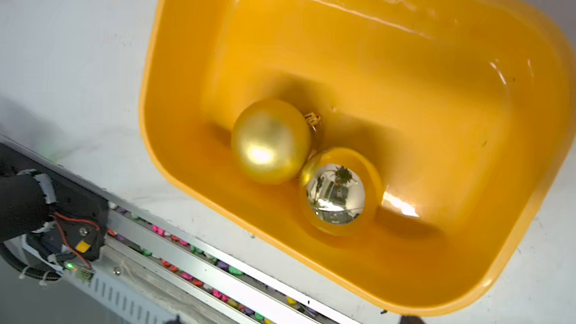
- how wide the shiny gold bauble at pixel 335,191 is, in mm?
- About 58 mm across.
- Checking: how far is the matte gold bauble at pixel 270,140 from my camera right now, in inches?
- It's about 9.4 in away.
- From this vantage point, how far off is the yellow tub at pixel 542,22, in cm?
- The camera is 15.6 cm from the yellow tub at pixel 542,22.
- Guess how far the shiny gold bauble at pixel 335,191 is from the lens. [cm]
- Around 22.9 cm.
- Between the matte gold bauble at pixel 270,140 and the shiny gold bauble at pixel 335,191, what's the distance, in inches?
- Roughly 2.2 in in a straight line.
